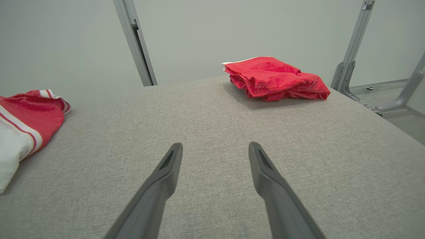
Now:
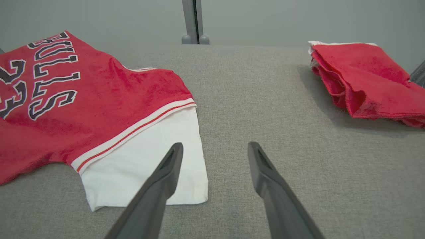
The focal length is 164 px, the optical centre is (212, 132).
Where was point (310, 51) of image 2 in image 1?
[224, 69]
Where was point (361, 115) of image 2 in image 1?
[260, 94]
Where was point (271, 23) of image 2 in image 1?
[210, 68]
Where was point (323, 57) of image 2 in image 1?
[231, 68]
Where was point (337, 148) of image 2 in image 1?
[252, 121]
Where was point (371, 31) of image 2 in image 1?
[286, 60]
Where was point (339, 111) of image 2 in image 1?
[253, 101]
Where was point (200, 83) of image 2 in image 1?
[144, 105]
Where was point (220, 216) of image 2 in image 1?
hidden
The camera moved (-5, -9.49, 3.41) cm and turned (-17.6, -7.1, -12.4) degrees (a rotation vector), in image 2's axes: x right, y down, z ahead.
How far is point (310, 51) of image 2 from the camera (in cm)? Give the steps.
Match in image 1: (224, 69)
Lens distortion: small
Without the rotation = (224, 69) rotated by (17.6, 7.1, 12.4) degrees = (272, 7)
Shift in y = 7 − 51 = -44 px
Pixels from centre = 7 − 132 = -125 px
Depth = (focal length × move down − pixels from centre × move ahead) / shift = (164 × (-9.49) − (-125) × 3.41) / (-44) = (-1556.36 − (-426.25)) / (-44) = -1130.11 / (-44) = 25.7 cm
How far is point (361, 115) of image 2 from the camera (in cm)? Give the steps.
Match in image 1: (260, 94)
Lens distortion: too large to triangulate
Depth ≈ 18.8 cm
